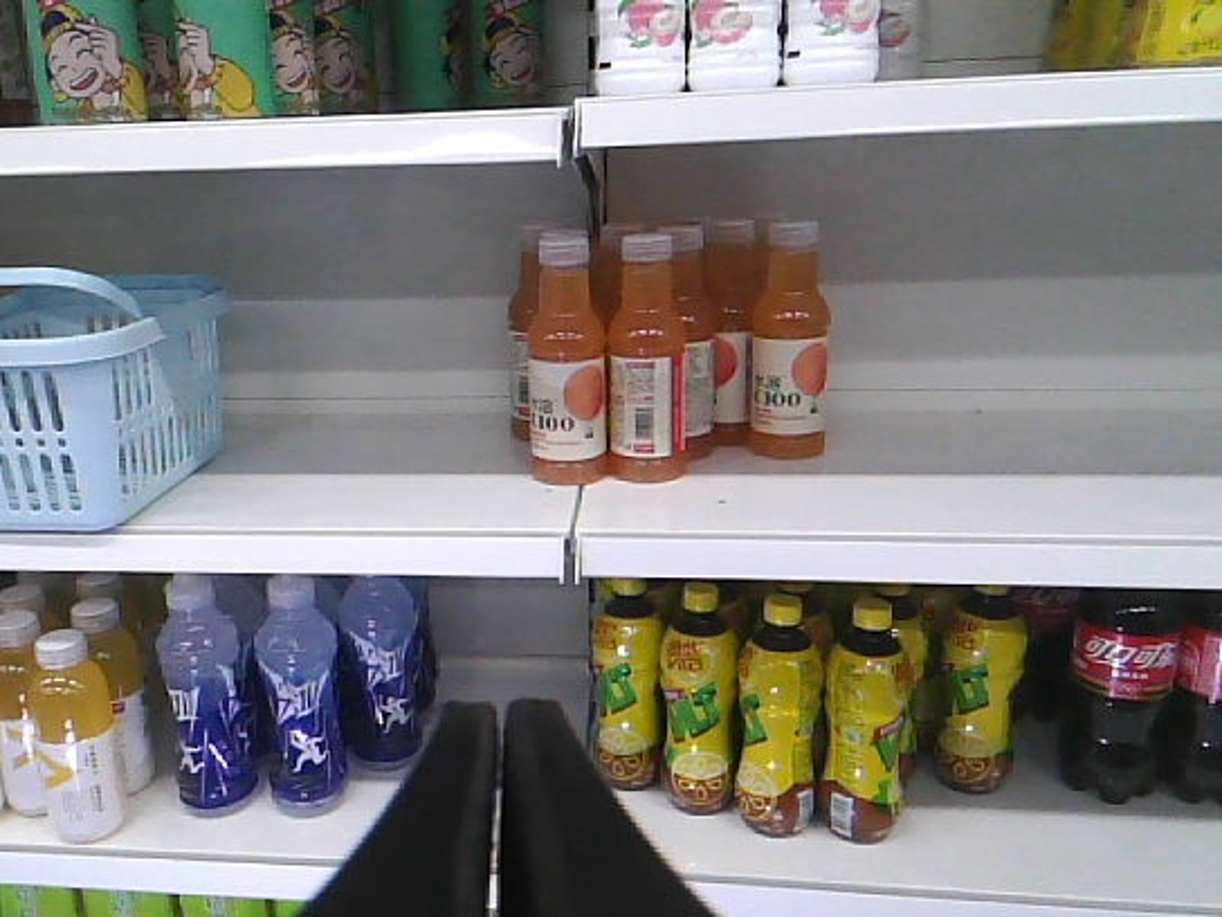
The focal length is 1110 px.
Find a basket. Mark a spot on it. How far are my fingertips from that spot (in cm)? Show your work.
Where the fingertips would meet: at (499, 783), depth ≈ 12.0 cm
Basket: at (66, 398), depth ≈ 80.4 cm
Forward = object depth - fingertip depth = 80.4 - 12.0 = 68.4 cm
Right of the fingertips ≈ -31.1 cm
Down from the fingertips ≈ -10.7 cm
Distance = √(forward² + right² + down²) = √(68.4² + (-31.1)² + (-10.7)²) = 75.9 cm
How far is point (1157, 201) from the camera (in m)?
0.987
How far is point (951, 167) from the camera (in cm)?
101.5
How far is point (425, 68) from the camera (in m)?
0.987
